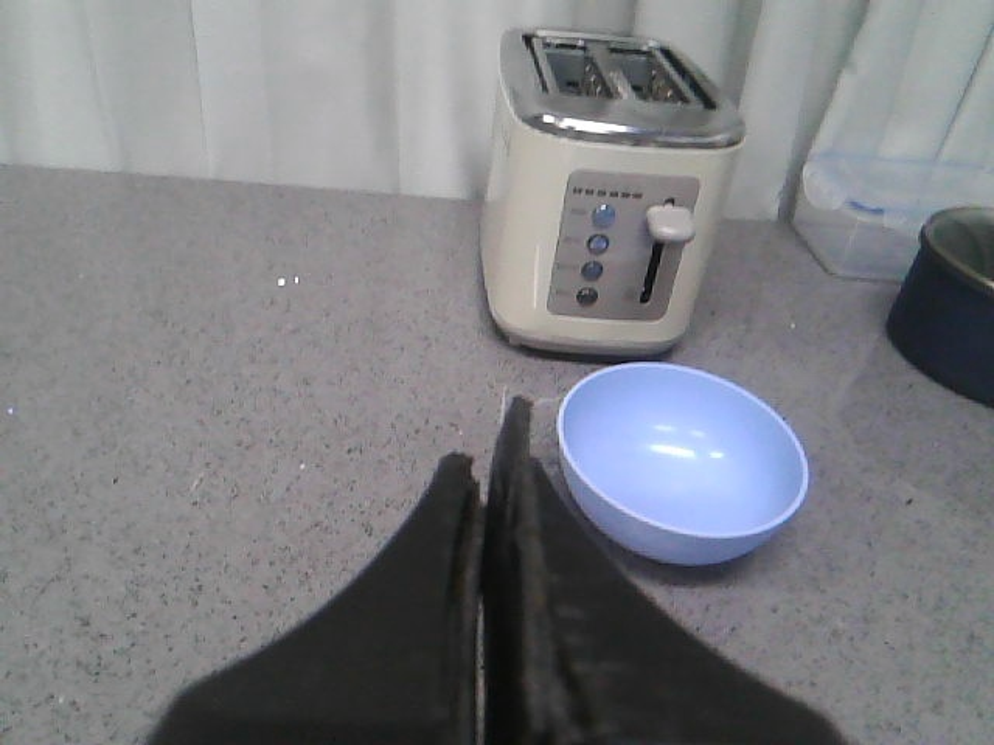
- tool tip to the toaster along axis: 36cm
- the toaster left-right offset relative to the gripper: 8cm to the right
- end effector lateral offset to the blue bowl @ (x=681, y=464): 11cm to the right
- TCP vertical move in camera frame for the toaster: Up
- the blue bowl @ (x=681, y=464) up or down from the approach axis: Down
